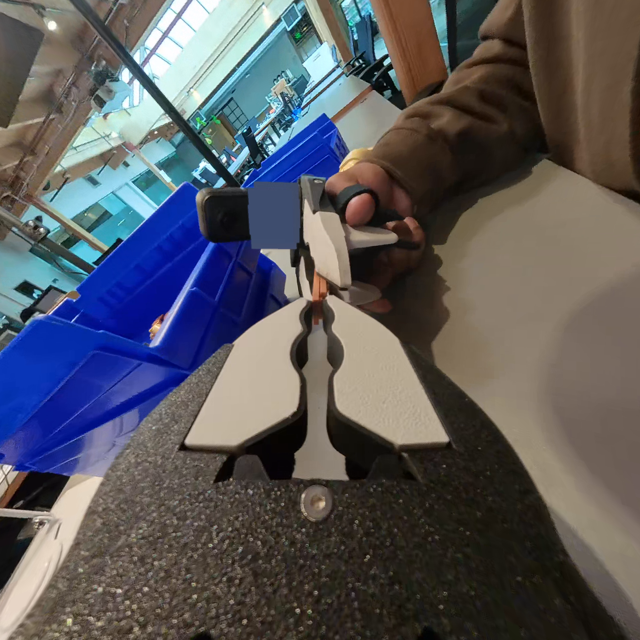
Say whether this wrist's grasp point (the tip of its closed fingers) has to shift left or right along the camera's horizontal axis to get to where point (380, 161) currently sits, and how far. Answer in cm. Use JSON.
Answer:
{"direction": "right", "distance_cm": 5.7}

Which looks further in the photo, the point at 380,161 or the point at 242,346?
the point at 380,161

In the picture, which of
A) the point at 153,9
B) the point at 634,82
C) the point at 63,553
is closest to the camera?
the point at 634,82

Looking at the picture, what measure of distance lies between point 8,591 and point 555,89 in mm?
761

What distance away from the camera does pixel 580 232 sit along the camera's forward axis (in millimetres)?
188

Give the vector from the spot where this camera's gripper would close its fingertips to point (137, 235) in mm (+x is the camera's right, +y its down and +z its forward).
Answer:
(-217, -92, 177)

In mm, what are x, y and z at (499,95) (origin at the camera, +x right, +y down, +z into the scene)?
(157, -197, 235)

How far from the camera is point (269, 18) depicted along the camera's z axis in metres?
4.761

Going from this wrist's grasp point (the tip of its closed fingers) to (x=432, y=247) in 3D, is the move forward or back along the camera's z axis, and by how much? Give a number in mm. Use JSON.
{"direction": "forward", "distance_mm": 123}

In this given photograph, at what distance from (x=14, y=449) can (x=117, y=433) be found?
4.56 inches

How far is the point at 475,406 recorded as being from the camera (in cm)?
7.3

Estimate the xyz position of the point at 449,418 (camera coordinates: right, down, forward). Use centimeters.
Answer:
(3.3, 2.6, 6.9)

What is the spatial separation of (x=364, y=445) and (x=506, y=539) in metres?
0.031

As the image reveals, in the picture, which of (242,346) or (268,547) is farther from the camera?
(242,346)

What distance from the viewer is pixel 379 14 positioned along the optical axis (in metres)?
1.160

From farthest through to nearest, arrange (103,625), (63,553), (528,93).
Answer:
(63,553) → (528,93) → (103,625)

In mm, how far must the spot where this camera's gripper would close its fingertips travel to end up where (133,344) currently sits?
111

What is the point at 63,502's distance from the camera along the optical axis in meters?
0.395

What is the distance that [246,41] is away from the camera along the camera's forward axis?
16.171ft

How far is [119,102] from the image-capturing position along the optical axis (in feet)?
15.511

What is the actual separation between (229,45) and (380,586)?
7.257 meters

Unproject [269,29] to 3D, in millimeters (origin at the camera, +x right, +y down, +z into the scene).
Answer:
(-902, -5220, 4825)

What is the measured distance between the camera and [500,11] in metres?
0.228

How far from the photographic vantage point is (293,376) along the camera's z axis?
0.082 m

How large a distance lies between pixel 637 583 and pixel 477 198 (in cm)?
28.4

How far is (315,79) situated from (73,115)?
424.0 cm

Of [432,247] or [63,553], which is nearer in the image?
[432,247]
